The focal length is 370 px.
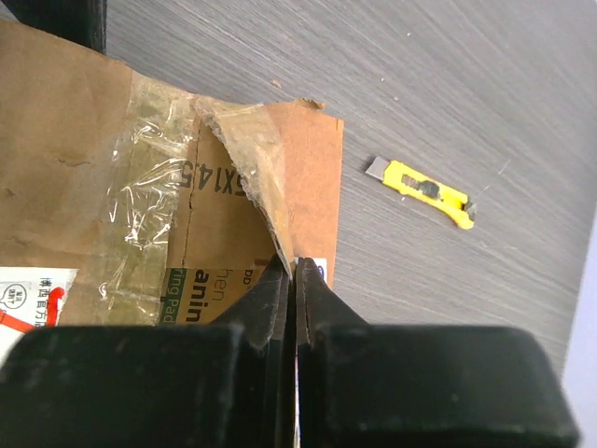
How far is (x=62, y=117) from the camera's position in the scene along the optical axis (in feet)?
0.416

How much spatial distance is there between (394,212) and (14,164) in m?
0.279

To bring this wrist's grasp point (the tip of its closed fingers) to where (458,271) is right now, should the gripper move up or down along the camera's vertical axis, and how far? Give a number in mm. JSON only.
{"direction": "down", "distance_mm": 32}

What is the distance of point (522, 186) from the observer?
436 mm

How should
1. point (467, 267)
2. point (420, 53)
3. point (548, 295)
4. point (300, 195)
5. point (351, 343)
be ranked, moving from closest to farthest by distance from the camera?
point (351, 343), point (300, 195), point (420, 53), point (467, 267), point (548, 295)

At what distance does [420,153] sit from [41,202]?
12.12 inches

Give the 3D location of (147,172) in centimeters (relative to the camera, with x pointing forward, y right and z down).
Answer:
(14.0, -5.9, -2.0)

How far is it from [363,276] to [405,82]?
18.2cm

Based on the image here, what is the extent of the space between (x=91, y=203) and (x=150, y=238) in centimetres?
2.4

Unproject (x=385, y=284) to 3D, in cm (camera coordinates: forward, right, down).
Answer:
(33.1, 7.8, 5.5)

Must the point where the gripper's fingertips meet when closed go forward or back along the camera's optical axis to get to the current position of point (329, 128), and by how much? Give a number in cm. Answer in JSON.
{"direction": "forward", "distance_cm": 3.3}

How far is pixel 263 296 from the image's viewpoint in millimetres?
99

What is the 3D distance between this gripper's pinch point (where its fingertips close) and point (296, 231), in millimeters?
17

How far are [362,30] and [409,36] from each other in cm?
5.7

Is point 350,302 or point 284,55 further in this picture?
point 350,302

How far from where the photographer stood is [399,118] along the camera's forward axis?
1.093ft

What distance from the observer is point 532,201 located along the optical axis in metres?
0.447

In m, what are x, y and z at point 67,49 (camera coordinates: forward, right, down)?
(0.123, -0.079, -0.059)

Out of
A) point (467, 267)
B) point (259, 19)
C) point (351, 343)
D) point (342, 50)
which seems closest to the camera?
point (351, 343)

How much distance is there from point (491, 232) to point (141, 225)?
384mm

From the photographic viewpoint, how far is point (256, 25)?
0.262 m

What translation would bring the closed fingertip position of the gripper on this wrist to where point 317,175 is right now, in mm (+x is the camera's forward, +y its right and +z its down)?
(24, 11, -40)

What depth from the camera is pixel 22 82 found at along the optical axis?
0.399 ft

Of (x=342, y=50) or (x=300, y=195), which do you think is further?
(x=342, y=50)

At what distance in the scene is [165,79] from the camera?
23.2cm

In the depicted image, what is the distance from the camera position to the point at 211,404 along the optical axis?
0.031 m

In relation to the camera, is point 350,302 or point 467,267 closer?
point 350,302
